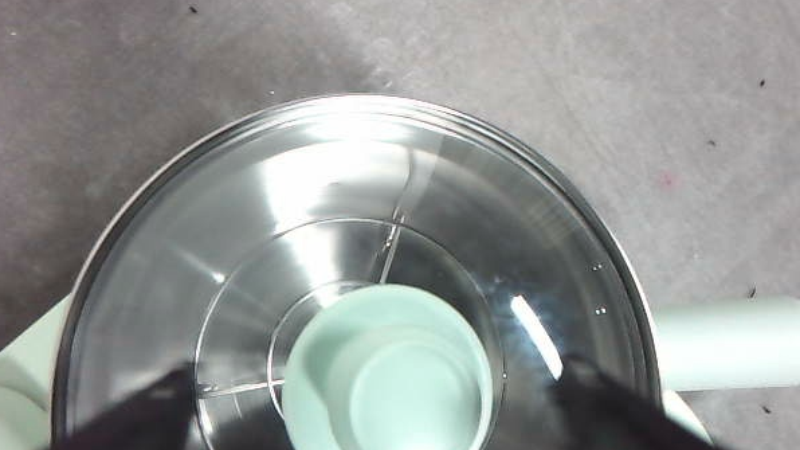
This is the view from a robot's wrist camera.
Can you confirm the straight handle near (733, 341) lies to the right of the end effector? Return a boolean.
True
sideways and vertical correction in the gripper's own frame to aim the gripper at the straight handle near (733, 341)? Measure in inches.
Right: 4.6 inches; down: 1.4 inches
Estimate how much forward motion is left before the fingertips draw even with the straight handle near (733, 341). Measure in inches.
~2.8 inches
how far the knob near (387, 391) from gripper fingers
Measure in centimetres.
~0.6 centimetres
